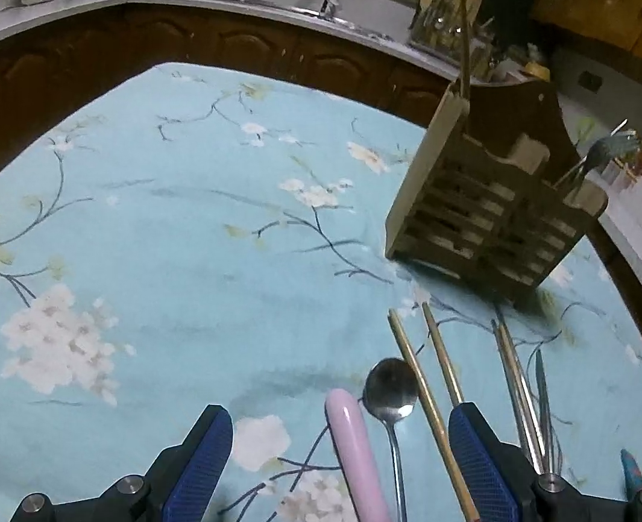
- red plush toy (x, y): not in view
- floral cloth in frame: 1
